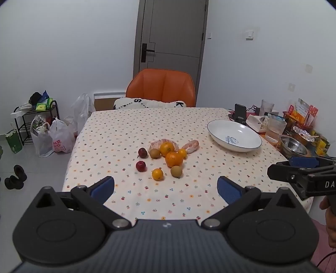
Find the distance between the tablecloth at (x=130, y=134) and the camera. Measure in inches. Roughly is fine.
approx. 20 inches
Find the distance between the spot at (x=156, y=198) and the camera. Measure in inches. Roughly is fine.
approx. 12 inches
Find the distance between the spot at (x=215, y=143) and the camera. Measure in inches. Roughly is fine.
approx. 20 inches
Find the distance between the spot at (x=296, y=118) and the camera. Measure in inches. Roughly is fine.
approx. 29 inches
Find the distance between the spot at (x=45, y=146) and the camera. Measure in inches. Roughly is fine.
approx. 53 inches
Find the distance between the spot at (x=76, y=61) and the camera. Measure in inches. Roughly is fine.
approx. 56 inches
